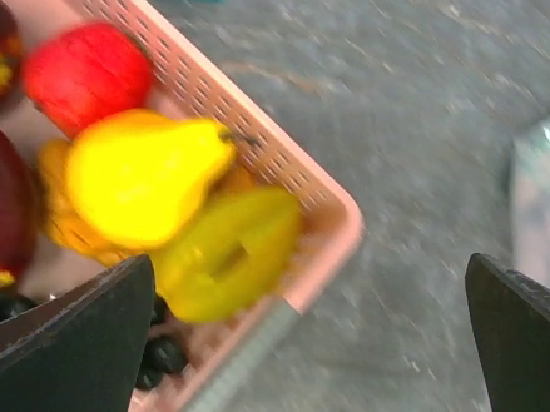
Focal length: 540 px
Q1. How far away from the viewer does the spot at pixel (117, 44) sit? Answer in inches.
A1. approx. 11.7 inches

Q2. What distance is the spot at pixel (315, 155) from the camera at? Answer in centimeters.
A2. approx. 37.6 centimeters

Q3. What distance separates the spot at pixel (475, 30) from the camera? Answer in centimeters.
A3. approx. 41.5 centimeters

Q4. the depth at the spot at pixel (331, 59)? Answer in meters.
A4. approx. 0.388 meters

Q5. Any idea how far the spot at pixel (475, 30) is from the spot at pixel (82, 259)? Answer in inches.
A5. approx. 13.1 inches

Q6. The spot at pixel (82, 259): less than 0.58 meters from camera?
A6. yes

